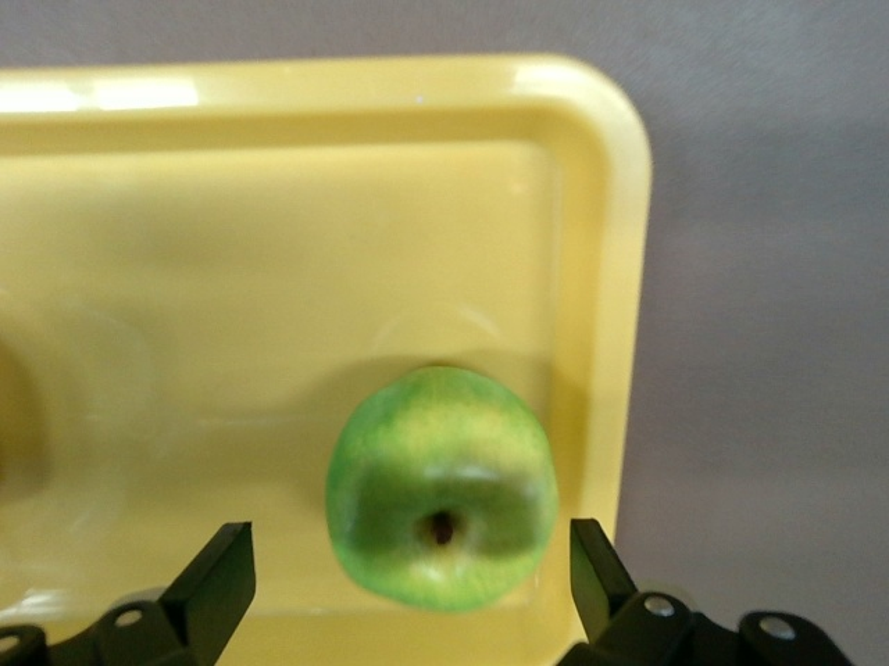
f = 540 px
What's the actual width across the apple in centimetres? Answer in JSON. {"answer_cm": 7.3}
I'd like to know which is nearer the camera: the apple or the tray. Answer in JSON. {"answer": "apple"}
